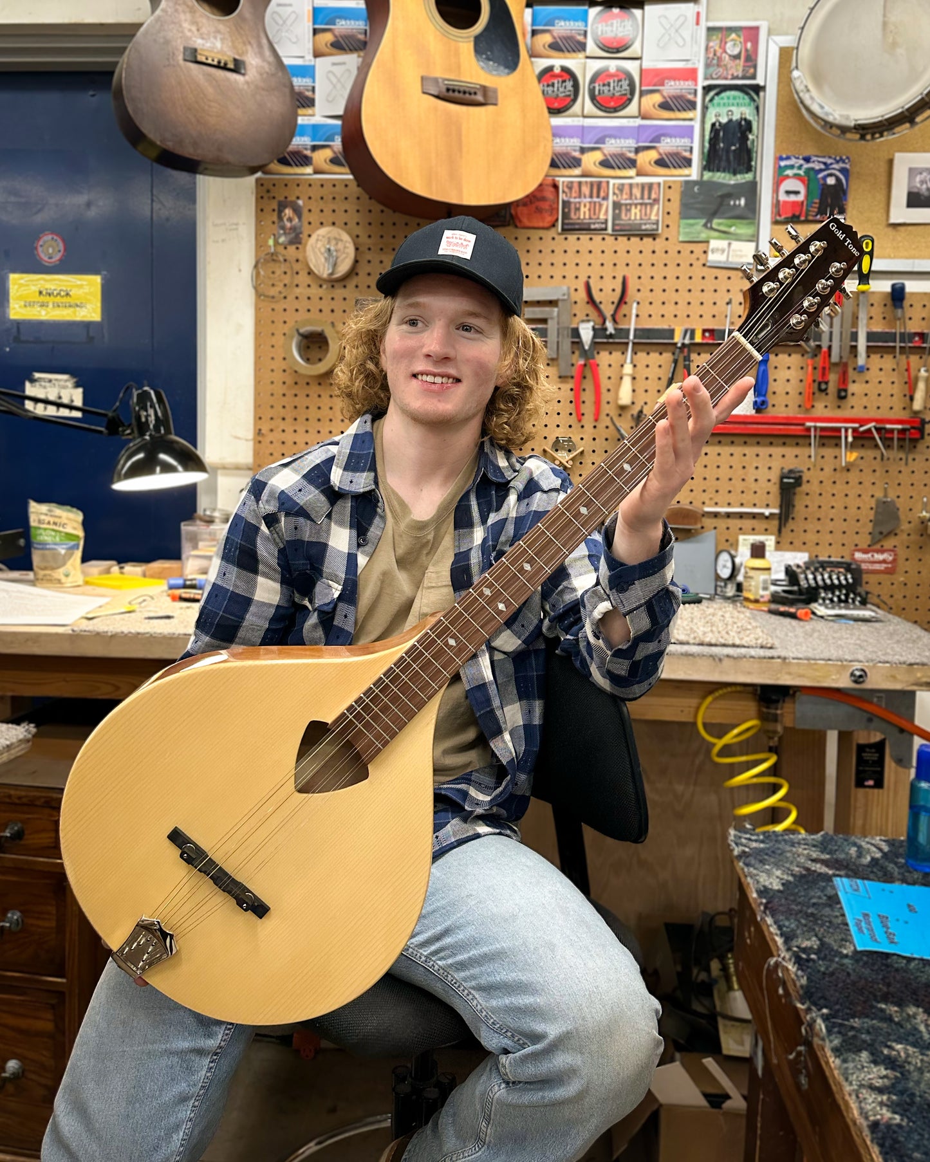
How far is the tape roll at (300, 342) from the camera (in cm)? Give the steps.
Edge pixels: (312, 318), (312, 375)
Physical size ≈ 14.1 cm
Apparent size = 375 − 318 = 57 px
Focal length ≈ 890 px
Depth = focal length × physical size / apparent size = 890 × 14.1 / 57 = 220.2 cm
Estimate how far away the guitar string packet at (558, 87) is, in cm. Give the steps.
Edge pixels: (558, 59), (558, 116)
Physical size ≈ 13.7 cm
Apparent size = 116 − 59 = 57 px
Depth = focal length × physical size / apparent size = 890 × 13.7 / 57 = 213.9 cm
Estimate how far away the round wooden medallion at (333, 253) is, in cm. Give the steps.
Edge pixels: (331, 225), (331, 281)
Physical size ≈ 13.6 cm
Apparent size = 281 − 225 = 56 px
Depth = focal length × physical size / apparent size = 890 × 13.6 / 56 = 216.1 cm
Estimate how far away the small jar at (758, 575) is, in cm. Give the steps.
Edge pixels: (758, 539), (756, 609)
Physical size ≈ 16.0 cm
Apparent size = √((758 − 756)² + (609 − 539)²) = 70 px
Depth = focal length × physical size / apparent size = 890 × 16.0 / 70 = 203.4 cm
